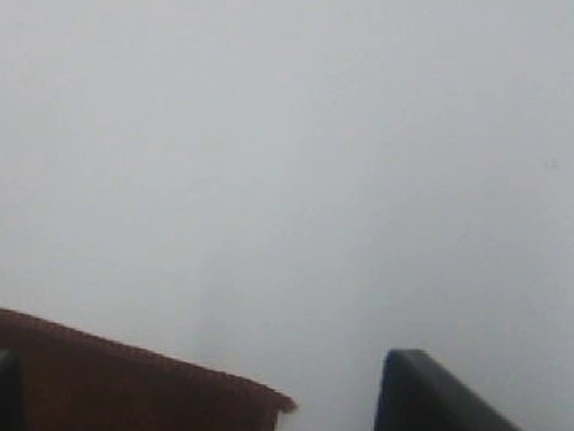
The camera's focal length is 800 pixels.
Operator: Which is at less depth: point (357, 430) or point (534, 225)? Answer in a sentence.
Robot: Looking at point (357, 430) and point (534, 225), the camera sits closer to point (357, 430).
Operator: Which one is farther, camera-wise: point (95, 399) or point (123, 168)? Answer in a sentence.
Robot: Between point (95, 399) and point (123, 168), the object deeper in the scene is point (123, 168).
Operator: What's the depth to point (303, 117)? Answer in a sentence.
Robot: Point (303, 117) lies at roughly 29.7cm from the camera.
Operator: How far is point (144, 36) from me, looking through this camera? Answer in a sentence.
Robot: In this image, the depth of point (144, 36) is roughly 30.2cm.
Operator: How much distance separates the camera from point (387, 179)? Answer in a sentence.
Robot: The depth of point (387, 179) is 29.0cm.
Operator: Find the real distance, not the image one, between point (534, 225) and point (95, 399). Answer in a sentence.
Robot: The Euclidean distance from point (534, 225) to point (95, 399) measures 16.2cm.
